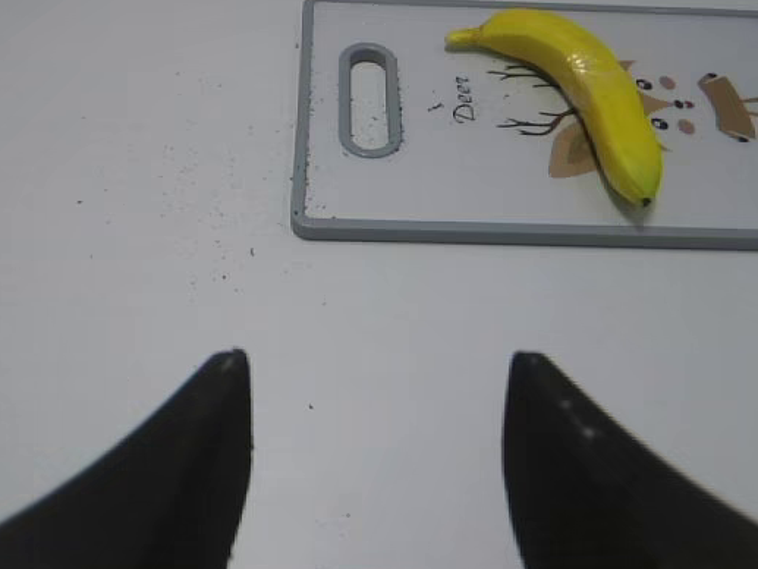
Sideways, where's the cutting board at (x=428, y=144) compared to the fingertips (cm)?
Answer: Right 3.6 cm.
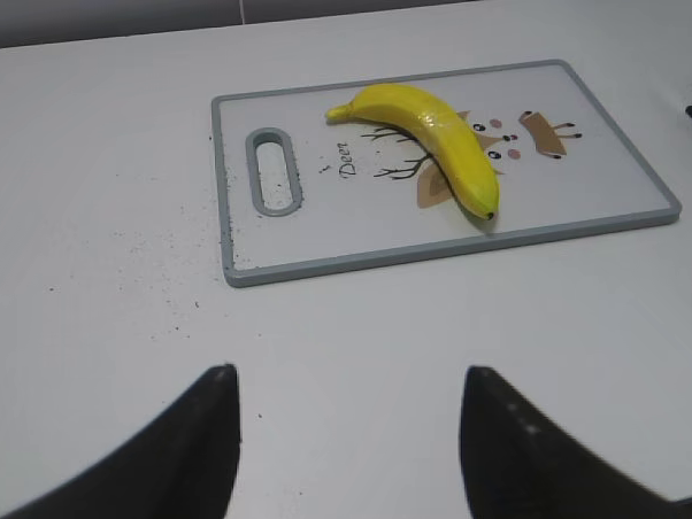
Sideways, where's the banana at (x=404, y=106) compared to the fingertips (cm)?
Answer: Right 5.1 cm.
